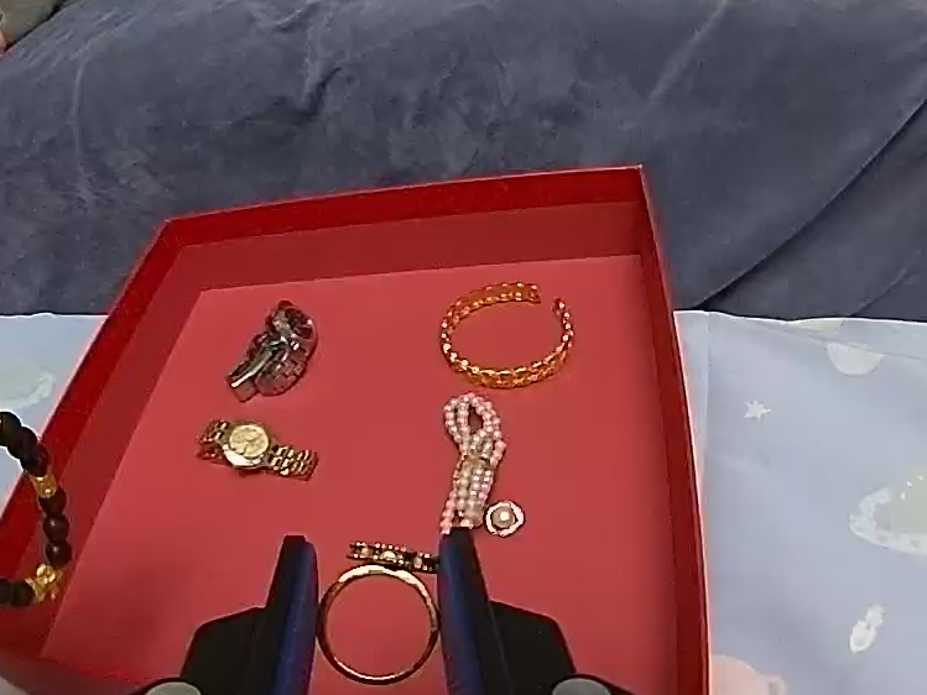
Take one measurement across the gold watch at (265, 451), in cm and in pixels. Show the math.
True span ≈ 4.9 cm
Edges: (203, 431), (314, 468)
Span in the image = √((314 − 203)² + (468 − 431)²) = 117 px
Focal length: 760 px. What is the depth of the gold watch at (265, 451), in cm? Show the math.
Distance from the camera = focal length × true span ÷ span in the image = 760 × 4.9 ÷ 117 = 31.8 cm
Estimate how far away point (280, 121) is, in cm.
80.0
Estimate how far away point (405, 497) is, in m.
0.28
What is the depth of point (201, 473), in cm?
31.6
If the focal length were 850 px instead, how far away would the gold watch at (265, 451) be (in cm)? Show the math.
Distance from the camera = focal length × true span ÷ span in the image = 850 × 4.9 ÷ 117 = 35.6 cm
